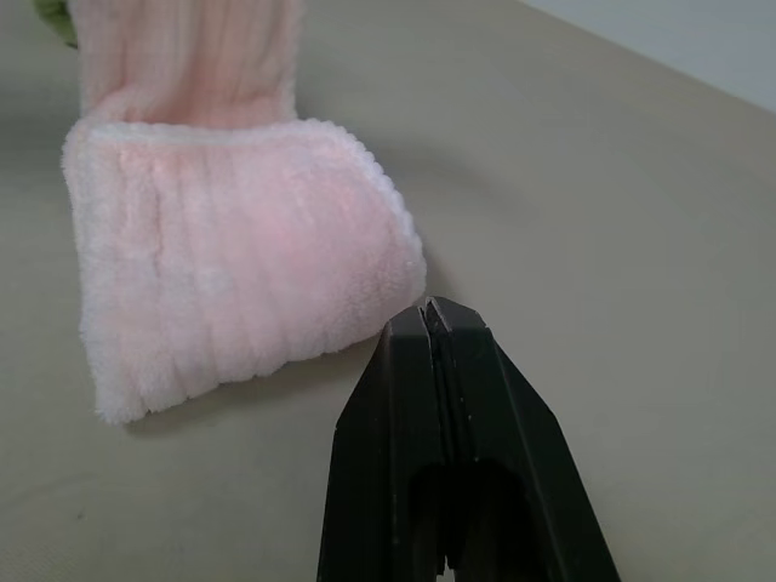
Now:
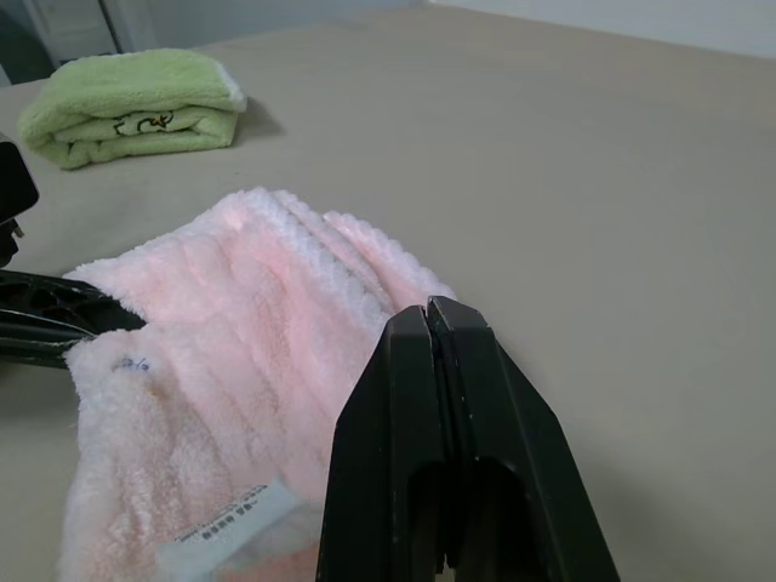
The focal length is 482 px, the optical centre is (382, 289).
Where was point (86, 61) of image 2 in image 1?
out of view
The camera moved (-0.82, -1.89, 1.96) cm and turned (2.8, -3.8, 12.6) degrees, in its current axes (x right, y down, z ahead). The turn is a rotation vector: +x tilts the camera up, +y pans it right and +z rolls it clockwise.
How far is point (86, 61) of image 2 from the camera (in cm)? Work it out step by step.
Same point in image 1: out of view, so can't triangulate
Depth ≈ 40.9 cm
